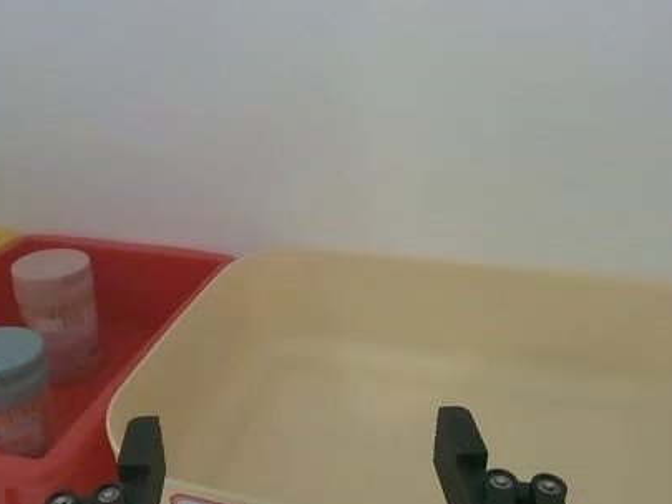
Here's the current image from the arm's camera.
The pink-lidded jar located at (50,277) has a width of 4 centimetres.
